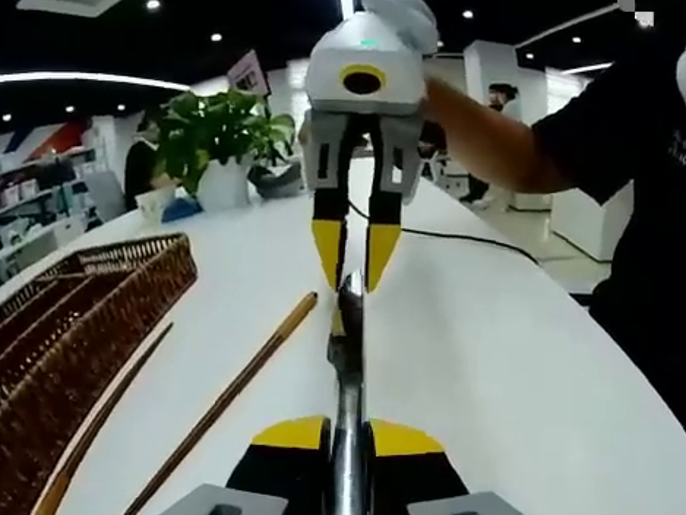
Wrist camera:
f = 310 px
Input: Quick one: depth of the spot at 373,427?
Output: about 8.9 cm
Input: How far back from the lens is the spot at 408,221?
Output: about 46.3 cm
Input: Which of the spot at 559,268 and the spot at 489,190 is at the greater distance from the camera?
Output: the spot at 489,190
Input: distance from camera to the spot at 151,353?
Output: about 20.2 cm
